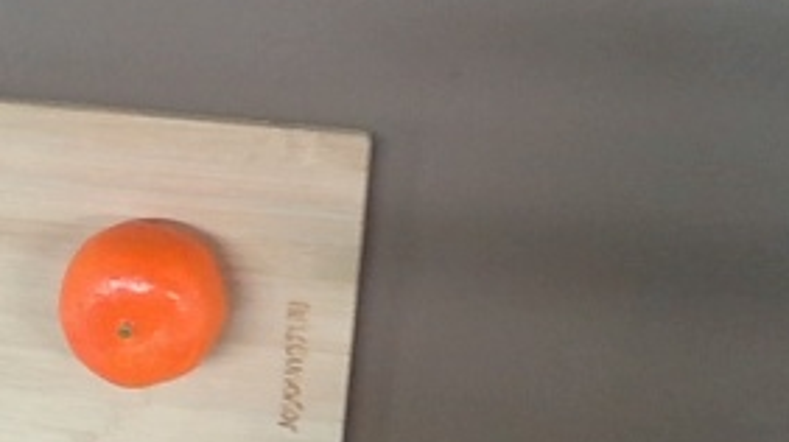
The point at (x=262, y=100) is 0 cm above the table.
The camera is 50 cm above the table.
